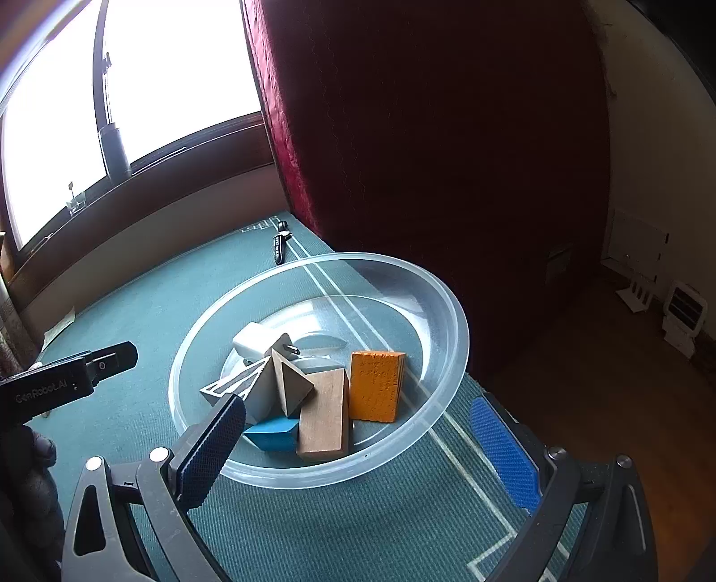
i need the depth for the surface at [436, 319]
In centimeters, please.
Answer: Depth: 20.2cm.
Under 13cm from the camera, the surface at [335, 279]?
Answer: No
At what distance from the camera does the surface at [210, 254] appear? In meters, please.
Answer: The depth is 0.475m.
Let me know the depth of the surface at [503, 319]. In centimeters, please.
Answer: Roughly 80.6cm from the viewpoint.
